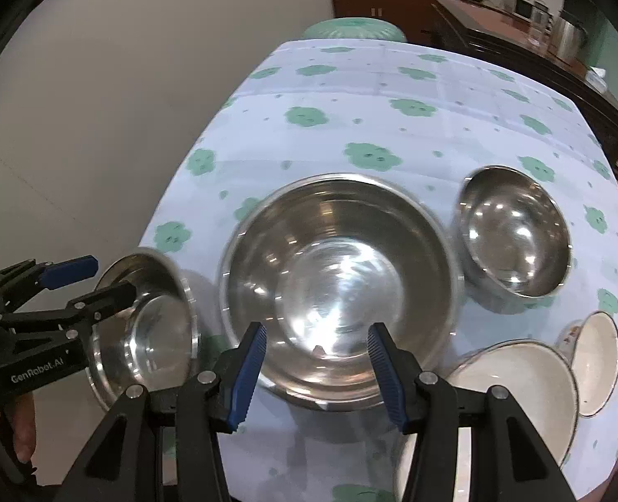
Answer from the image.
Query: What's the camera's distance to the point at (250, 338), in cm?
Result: 10.2
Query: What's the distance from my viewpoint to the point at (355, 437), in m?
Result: 0.168
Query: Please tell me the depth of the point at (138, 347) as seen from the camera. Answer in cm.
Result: 23.2
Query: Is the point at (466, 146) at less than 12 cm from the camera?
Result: no
